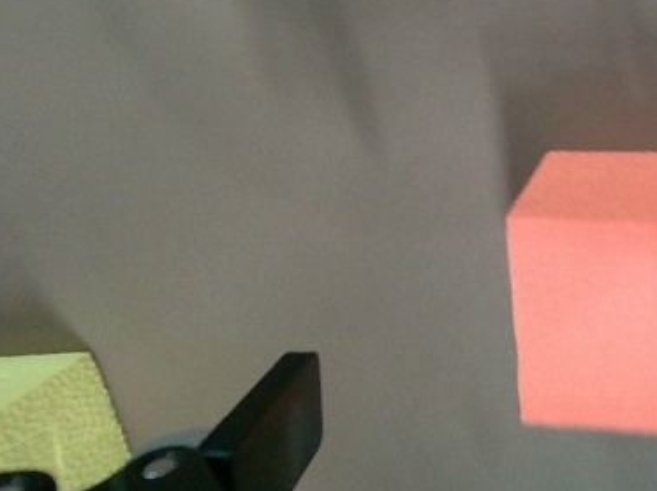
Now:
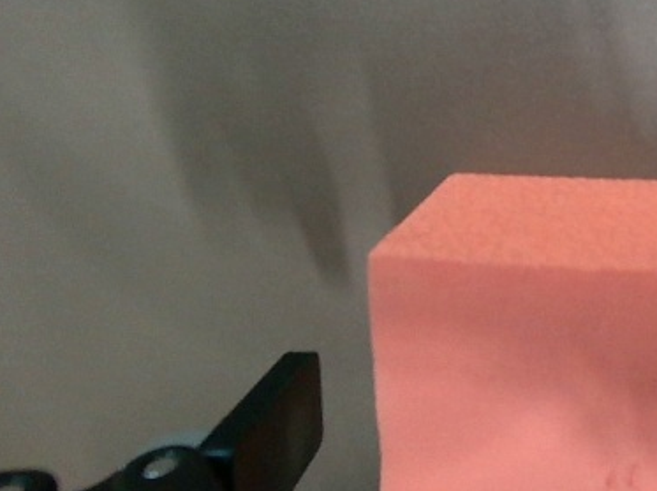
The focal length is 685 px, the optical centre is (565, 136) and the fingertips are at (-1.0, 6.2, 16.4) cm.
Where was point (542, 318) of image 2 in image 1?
[630, 260]
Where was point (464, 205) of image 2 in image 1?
[565, 177]
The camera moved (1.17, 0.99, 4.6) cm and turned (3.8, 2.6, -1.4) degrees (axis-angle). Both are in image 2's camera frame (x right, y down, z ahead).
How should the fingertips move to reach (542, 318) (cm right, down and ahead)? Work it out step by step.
Same point in image 1: (630, 260)
Lens distortion: small
With the camera's turn undone = (630, 260) rotated by (-3.8, -2.6, 1.4) degrees = (596, 308)
Disparity in x = 596 - 542 = 54 px
Pixels from centre = 596 - 565 = 31 px
Depth = (focal length × move right - pixels from centre × move ahead) / disparity = (685 × 1.17 - 31 × 4.6) / 54 = (801.45 - 142.6) / 54 = 658.85 / 54 = 12.2 cm
Right of the camera = (x - centre x) × depth / focal length = (542 - 565) × 12.2 / 685 = -0.4 cm
Down from the camera = (y - centre y) × depth / focal length = (318 - 136) × 12.2 / 685 = 3.2 cm
Offset = (right, down, depth) - fingertips = (-0.4, 3.2, 12.2) - (-1.0, 6.2, 16.4) = (0.6, -3.0, -4.2) cm
Would closing now pinch that exact spot? no
